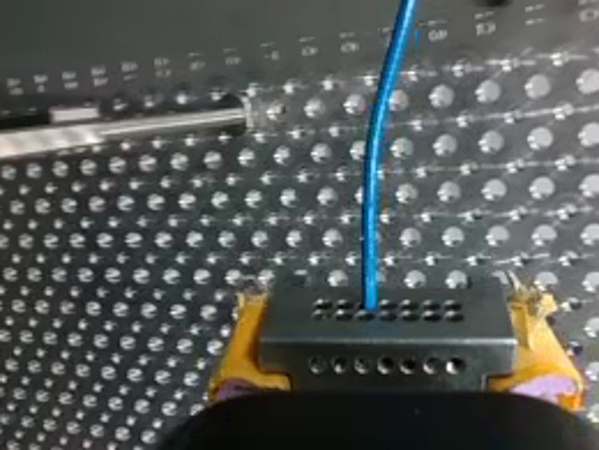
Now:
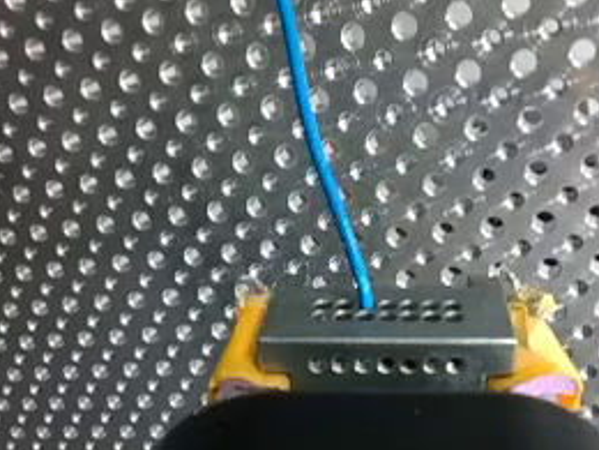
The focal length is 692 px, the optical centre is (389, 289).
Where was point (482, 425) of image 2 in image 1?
on the gripper
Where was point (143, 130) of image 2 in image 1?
[113, 405]
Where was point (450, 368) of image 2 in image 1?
moved
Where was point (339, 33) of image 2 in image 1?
hidden
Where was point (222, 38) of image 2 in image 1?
[170, 365]
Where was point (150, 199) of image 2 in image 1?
out of view
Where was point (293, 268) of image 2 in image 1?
out of view
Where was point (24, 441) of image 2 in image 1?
out of view
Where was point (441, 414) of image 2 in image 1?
on the gripper
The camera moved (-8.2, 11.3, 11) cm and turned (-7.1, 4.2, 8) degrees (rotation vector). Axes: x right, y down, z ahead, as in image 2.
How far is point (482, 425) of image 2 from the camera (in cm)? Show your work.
Same point in image 1: it moves with the camera, so can't triangulate
Depth ≈ 8.3 cm
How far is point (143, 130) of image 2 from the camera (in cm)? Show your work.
Same point in image 1: (113, 405)
Lens distortion: small
Without the rotation = (113, 405) rotated by (7.1, -4.2, -8) degrees = (71, 362)
Disparity in y = 362 - 130 = 232 px
Pixels from centre = 362 - 289 = 73 px
Depth = (focal length · move down - pixels from centre · move ahead) / disparity = (692 · 11.3 - 73 · 11) / 232 = (7819.6 - 803) / 232 = 7016.6 / 232 = 30.2 cm
